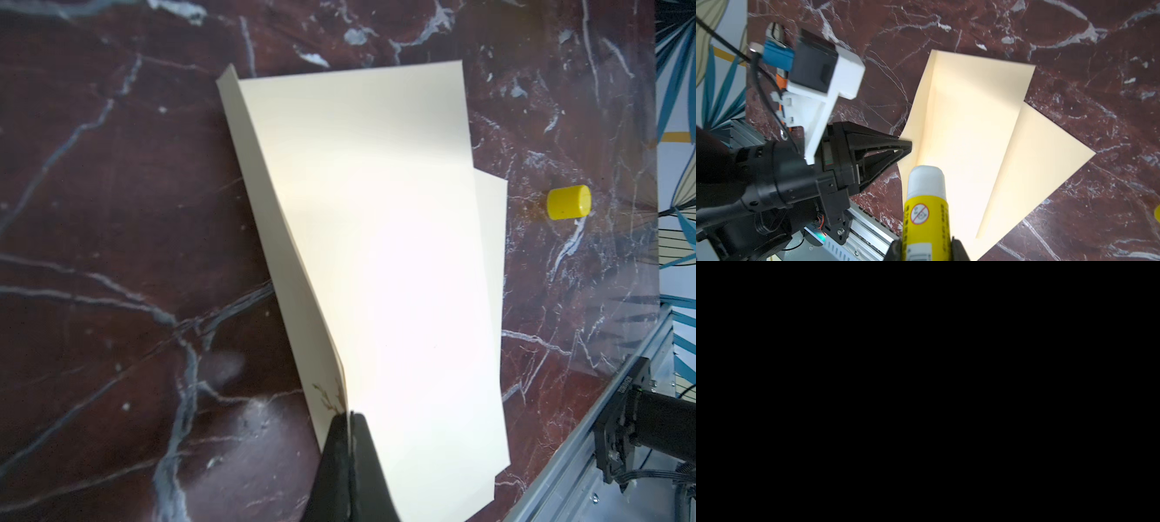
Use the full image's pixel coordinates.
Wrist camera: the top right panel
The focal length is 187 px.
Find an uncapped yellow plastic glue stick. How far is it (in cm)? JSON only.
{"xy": [926, 207], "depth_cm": 9.5}
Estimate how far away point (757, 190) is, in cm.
15.3
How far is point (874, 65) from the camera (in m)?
0.281
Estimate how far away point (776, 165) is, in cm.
16.1
